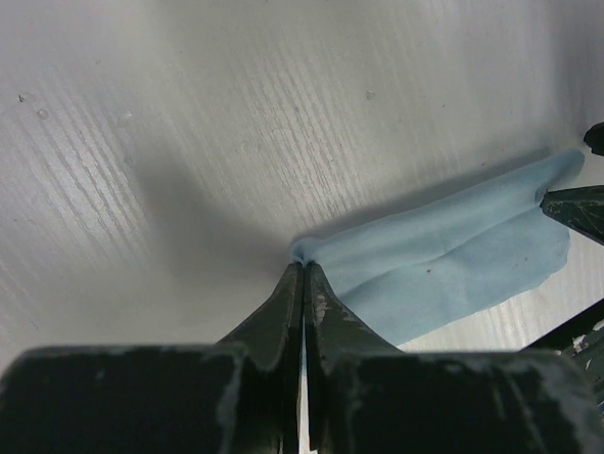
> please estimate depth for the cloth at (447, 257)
Close to 168 millimetres.
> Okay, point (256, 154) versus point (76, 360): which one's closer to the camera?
Closer: point (76, 360)
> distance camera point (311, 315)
Somewhere near 94 millimetres.
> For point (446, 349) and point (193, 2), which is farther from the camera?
Point (446, 349).
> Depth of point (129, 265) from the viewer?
It's 133 millimetres away.
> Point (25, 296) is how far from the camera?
Point (25, 296) sits about 127 millimetres away.
